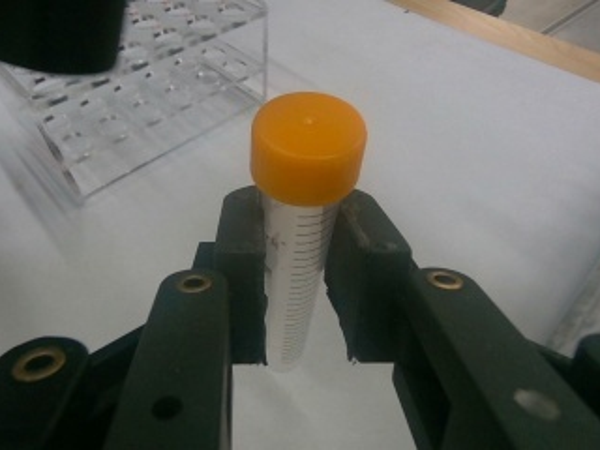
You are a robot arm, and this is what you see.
Which is farther from the spot the photo was taken from, the spot at (405,315) or the spot at (164,225)?
=> the spot at (164,225)
Pick the nearer of the orange-capped tube at (300,216) and the spot at (510,186).
=> the orange-capped tube at (300,216)
what depth is the spot at (569,370) at
[metres]
=> 0.064 metres
Now determine: the spot at (359,428) or the spot at (177,74), which is farther from the camera?
=> the spot at (177,74)
What distance separates the spot at (510,186) from the orange-capped tube at (300,216) (metres)?
=> 0.233 metres
Estimate the distance that separates the spot at (359,428) and the spot at (569,370). [metres]
=> 0.123 metres
i need the depth for the spot at (360,40)
[metres]
=> 0.376 metres
